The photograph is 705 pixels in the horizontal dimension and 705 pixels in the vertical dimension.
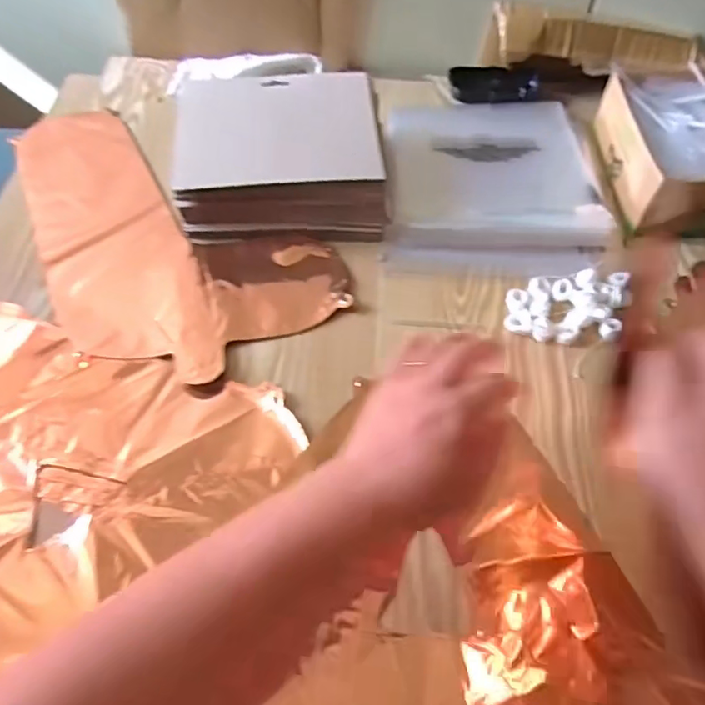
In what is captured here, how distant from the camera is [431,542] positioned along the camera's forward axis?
403 millimetres

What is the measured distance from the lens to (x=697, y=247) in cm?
57.0

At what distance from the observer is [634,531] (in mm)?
263

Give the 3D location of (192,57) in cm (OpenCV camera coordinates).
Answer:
(-21.3, -39.4, 76.4)

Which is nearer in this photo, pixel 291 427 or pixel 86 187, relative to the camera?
pixel 291 427

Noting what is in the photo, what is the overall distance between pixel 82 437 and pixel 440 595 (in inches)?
11.75

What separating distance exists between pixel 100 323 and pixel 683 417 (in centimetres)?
45.1

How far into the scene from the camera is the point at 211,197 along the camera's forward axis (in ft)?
1.75

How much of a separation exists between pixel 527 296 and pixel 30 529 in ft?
1.45

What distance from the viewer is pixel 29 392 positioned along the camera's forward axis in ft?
1.55

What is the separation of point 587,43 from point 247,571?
0.71m

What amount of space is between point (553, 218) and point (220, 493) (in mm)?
412

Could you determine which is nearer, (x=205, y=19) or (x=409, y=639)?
(x=409, y=639)

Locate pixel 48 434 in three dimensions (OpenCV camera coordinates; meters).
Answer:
(-0.242, 0.065, 0.456)

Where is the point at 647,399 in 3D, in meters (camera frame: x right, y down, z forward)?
(0.144, 0.023, 0.280)

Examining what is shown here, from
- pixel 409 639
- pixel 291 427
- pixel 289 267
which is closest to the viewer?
pixel 409 639

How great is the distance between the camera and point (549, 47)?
26.54 inches

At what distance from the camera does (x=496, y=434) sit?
1.125 ft

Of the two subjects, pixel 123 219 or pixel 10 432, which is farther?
pixel 123 219

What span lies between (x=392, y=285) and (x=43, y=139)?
1.475 ft

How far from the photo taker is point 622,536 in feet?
0.88

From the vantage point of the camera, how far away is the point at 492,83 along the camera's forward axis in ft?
2.38

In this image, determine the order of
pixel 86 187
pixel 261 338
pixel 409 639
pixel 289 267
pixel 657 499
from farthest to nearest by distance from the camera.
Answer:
pixel 86 187, pixel 289 267, pixel 261 338, pixel 409 639, pixel 657 499
